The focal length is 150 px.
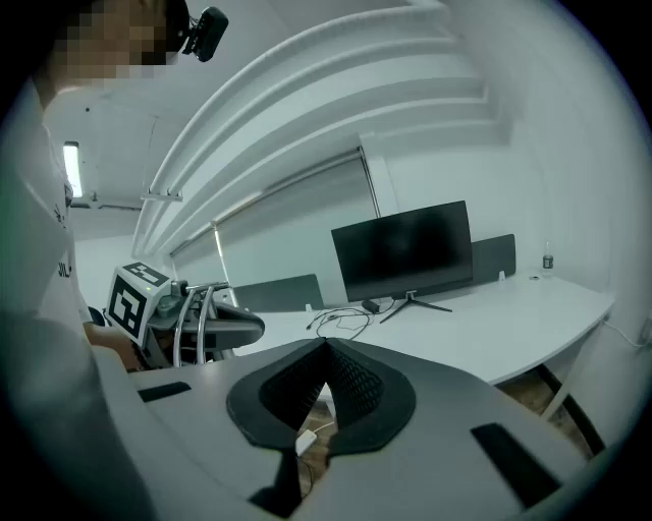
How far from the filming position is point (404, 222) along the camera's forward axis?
1.936 feet

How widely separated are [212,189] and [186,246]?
126.0 centimetres

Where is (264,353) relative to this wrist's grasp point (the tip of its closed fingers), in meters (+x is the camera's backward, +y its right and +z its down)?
(0.029, -0.029, 0.001)

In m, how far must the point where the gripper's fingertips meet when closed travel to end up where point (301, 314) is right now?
0.92

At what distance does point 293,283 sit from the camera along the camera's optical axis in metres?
0.98

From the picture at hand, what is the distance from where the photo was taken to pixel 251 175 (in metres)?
1.06

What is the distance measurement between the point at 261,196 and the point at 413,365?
57.89 inches

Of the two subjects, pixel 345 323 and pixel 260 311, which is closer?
pixel 345 323

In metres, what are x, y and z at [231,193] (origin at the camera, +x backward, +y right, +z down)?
(-1.153, -0.819, -0.573)

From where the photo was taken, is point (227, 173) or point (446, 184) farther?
point (227, 173)

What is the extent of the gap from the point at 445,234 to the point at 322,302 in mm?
753

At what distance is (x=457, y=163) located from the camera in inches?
24.83

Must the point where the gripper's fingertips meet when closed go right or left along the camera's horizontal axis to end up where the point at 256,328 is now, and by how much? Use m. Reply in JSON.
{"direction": "left", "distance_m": 0.076}

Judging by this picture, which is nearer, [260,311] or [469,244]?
[469,244]

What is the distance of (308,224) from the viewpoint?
3.776ft

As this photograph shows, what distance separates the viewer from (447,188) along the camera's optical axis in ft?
2.23

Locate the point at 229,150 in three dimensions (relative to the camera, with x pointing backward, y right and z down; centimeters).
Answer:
(-88.2, -71.1, -81.0)

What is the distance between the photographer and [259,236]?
132.5 centimetres

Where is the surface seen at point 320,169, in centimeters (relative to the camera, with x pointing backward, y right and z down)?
(-104.8, -4.5, -67.3)

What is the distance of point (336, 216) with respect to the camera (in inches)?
42.16

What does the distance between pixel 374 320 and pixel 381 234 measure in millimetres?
397

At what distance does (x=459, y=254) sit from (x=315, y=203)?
3.151 feet

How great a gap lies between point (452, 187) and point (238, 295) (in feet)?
5.66

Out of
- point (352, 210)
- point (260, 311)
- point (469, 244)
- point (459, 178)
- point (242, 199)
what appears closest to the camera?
point (469, 244)

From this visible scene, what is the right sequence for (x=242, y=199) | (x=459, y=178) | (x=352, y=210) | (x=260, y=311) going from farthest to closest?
(x=242, y=199)
(x=260, y=311)
(x=352, y=210)
(x=459, y=178)

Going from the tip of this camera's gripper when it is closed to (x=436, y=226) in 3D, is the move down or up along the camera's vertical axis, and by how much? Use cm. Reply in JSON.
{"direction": "up", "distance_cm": 19.3}

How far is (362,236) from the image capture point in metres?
0.65
